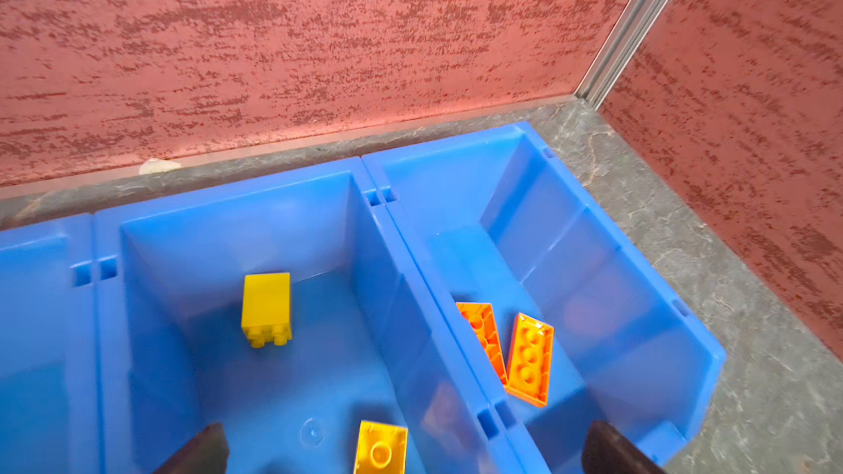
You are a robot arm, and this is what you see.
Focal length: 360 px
<question>Measuring horizontal pixel position from the image's left edge, is the yellow lego seen at (267, 288) farther from that edge than the oblong orange lego seen at (532, 333)? Answer in JSON.</question>
<answer>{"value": "no"}</answer>
<question>If this photo were mirrored top-to-bottom, would the yellow lego seen at (267, 288) appear on the left or right of the oblong orange lego seen at (532, 333)? Answer in JSON.</question>
<answer>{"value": "left"}</answer>
<question>Reading the image from its top edge downward, does the yellow lego seen at (267, 288) come before the yellow brick seen at (382, 451)? Answer in JSON.</question>
<answer>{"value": "yes"}</answer>
